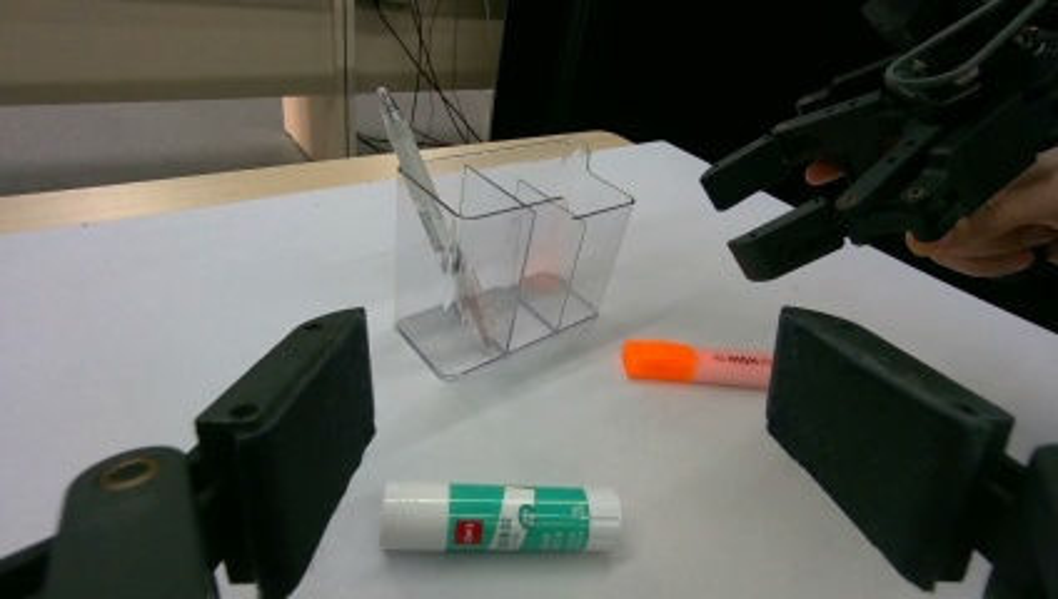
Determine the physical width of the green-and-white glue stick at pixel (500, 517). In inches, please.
Roughly 1.0 in
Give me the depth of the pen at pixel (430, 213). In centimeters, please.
Roughly 25.7 cm
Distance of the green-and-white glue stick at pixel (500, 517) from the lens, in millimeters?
Roughly 211 mm
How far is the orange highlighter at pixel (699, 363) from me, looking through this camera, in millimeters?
Roughly 325 mm
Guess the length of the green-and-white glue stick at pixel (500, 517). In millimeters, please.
Roughly 94 mm
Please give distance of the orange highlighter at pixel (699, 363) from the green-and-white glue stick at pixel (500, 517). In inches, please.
Roughly 6.6 in
